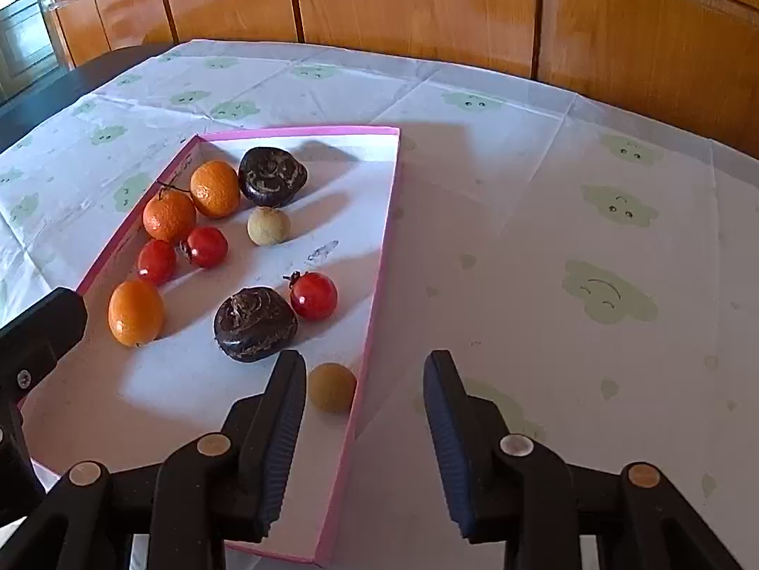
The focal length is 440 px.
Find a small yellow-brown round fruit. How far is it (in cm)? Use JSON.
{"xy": [331, 386], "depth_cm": 20.0}
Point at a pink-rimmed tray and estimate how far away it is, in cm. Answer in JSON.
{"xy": [115, 405], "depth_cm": 20.7}
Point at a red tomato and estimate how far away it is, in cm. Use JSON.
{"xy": [205, 245], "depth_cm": 26.9}
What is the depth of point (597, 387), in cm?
20.3
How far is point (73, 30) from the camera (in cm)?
107.9
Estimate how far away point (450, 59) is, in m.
0.539
